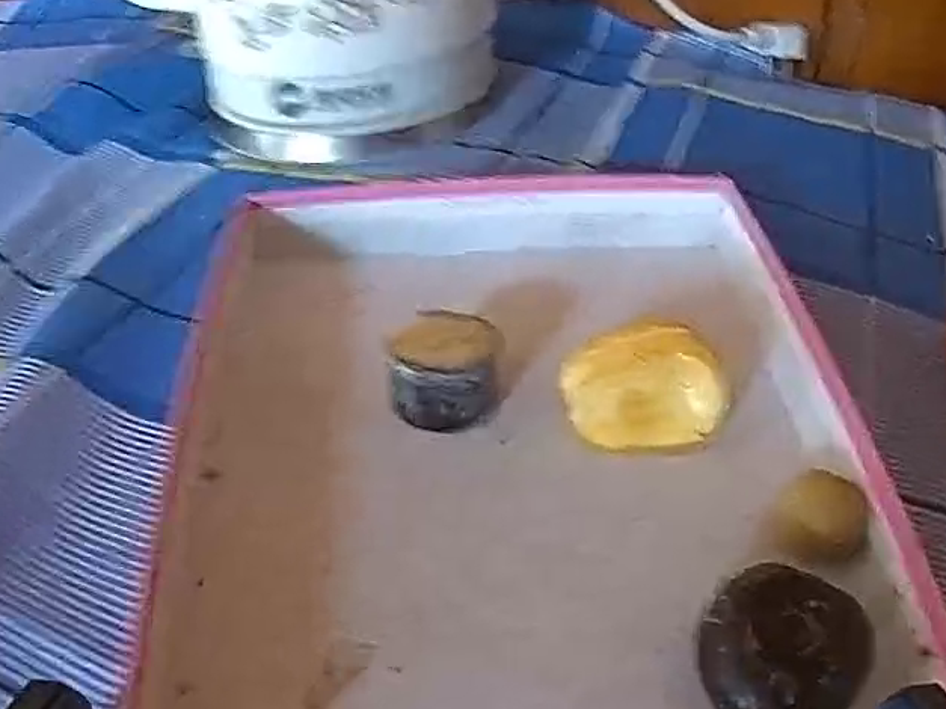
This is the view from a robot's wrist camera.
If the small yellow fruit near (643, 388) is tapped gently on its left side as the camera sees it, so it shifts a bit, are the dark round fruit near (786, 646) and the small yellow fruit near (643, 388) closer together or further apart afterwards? Closer together.
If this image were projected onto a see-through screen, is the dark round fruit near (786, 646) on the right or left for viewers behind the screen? Left.
